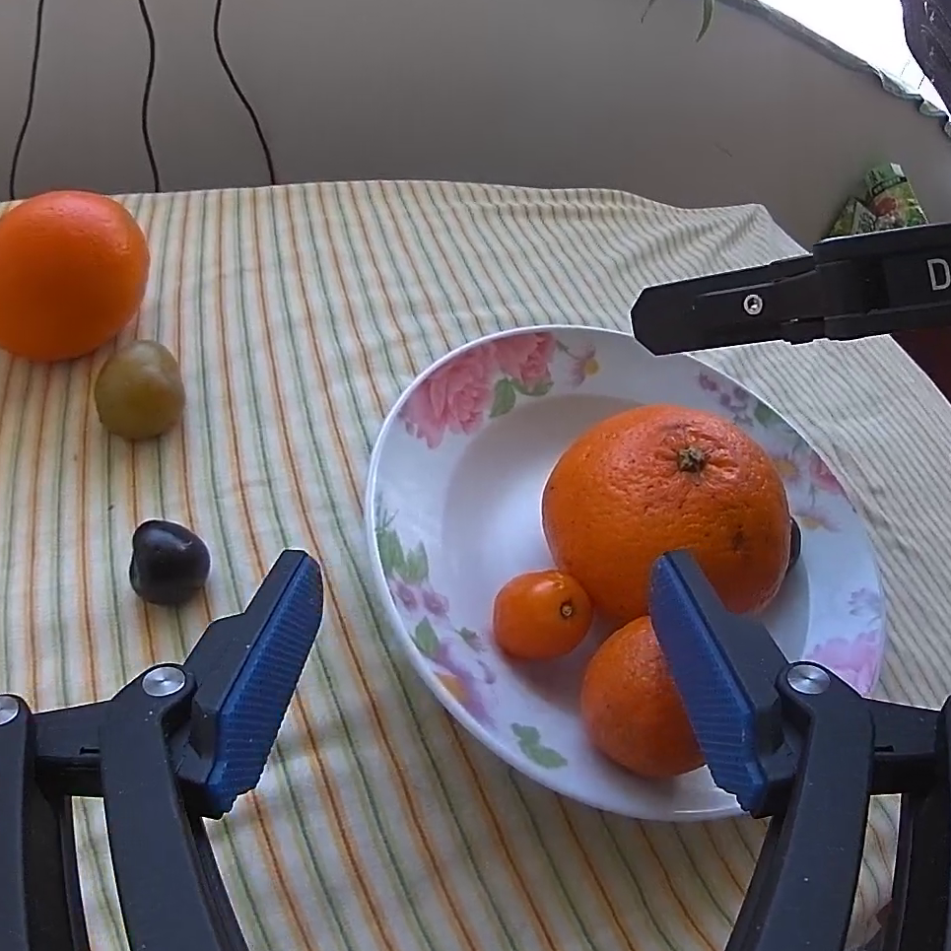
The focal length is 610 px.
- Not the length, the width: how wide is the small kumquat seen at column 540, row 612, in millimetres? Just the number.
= 27
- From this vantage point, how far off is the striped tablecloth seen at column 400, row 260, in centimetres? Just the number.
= 29.4
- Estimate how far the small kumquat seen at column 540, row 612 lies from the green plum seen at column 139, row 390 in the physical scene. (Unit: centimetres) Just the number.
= 13.9
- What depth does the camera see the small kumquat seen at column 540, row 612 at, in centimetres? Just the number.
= 14.2
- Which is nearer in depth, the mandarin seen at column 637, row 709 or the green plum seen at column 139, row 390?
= mandarin
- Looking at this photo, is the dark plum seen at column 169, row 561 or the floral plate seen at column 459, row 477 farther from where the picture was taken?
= floral plate
